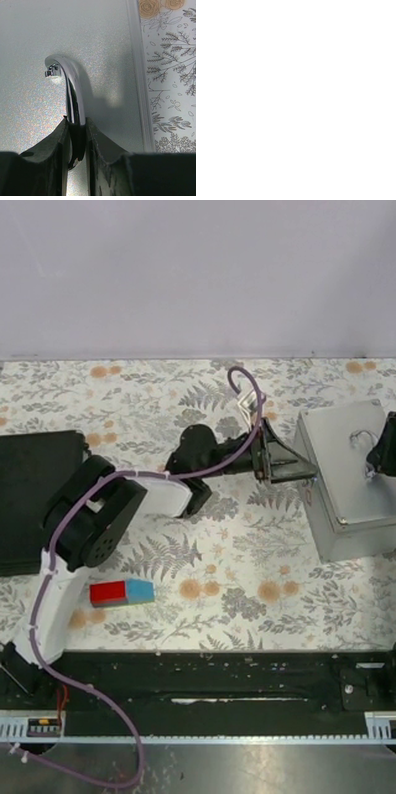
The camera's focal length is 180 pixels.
[request] how far the chrome handle seen at 69,81 from the spot at 47,81
(A) 250 millimetres
(B) 59 millimetres
(C) 122 millimetres
(D) 29 millimetres
[reply] (D) 29 millimetres
[request] Distance from camera to the chrome handle seen at 69,81: does it exceed 200 millimetres?
(A) Yes
(B) No
[reply] (B) No
[request] What's the range from the camera to the spot at 47,81?
(A) 154 millimetres
(B) 217 millimetres
[reply] (A) 154 millimetres
[request] What is the depth value of the spot at 38,47?
(A) 42 millimetres
(B) 81 millimetres
(C) 156 millimetres
(D) 22 millimetres
[reply] (C) 156 millimetres
[request] If I'm looking through this camera, how far away is the spot at 34,82?
(A) 87 millimetres
(B) 156 millimetres
[reply] (B) 156 millimetres
